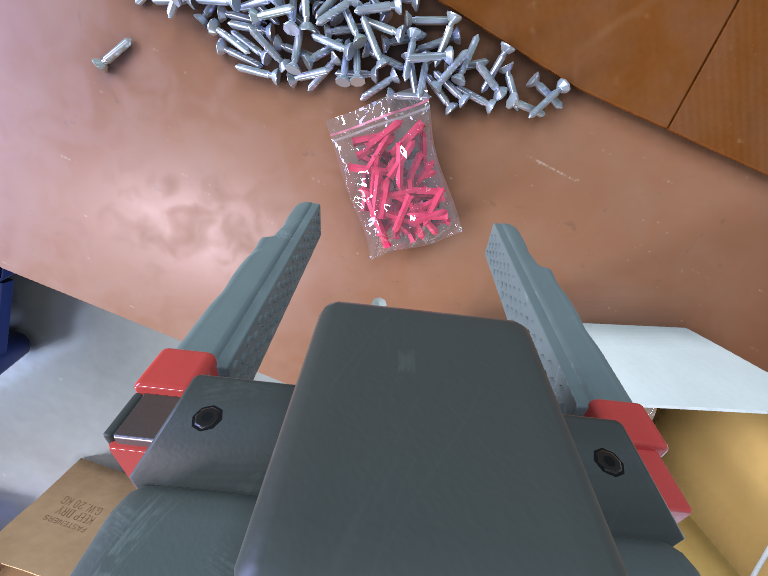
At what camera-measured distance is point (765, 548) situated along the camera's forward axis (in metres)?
0.24

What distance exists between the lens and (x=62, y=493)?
4.133ft

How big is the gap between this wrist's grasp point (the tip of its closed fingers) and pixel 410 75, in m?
0.15

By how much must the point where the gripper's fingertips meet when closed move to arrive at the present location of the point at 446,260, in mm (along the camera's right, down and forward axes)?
(43, 5, 130)

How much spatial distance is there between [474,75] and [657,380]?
24.3 cm

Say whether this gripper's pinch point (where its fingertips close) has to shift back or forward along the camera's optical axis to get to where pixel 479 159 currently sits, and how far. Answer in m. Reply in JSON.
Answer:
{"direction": "forward", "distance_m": 0.102}

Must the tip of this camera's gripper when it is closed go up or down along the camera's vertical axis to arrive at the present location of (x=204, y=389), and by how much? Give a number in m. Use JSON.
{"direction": "down", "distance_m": 0.046}

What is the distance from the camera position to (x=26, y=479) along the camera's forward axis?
1.44m

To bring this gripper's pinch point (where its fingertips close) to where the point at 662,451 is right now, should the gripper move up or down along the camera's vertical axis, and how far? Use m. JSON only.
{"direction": "down", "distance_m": 0.062}

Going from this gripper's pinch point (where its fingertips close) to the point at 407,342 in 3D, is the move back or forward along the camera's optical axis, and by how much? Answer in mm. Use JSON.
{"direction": "back", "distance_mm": 121}

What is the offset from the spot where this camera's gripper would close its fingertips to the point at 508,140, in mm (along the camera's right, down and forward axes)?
(85, -84, 97)

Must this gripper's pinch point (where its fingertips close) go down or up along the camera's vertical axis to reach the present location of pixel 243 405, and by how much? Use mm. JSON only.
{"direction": "down", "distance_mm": 49}

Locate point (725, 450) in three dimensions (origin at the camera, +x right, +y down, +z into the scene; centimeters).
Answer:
(26.5, 12.6, 26.8)

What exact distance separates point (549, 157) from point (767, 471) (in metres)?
0.27

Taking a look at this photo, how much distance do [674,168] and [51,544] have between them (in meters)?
1.82

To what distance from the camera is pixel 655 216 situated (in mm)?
277

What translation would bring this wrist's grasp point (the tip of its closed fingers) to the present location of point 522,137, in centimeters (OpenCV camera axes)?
(9.5, -8.6, 9.6)

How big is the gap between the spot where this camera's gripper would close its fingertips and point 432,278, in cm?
14.1

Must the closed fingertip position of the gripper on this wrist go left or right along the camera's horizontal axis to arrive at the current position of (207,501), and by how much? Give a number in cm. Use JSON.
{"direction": "left", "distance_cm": 3.4}

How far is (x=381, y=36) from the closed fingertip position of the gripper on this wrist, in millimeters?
164
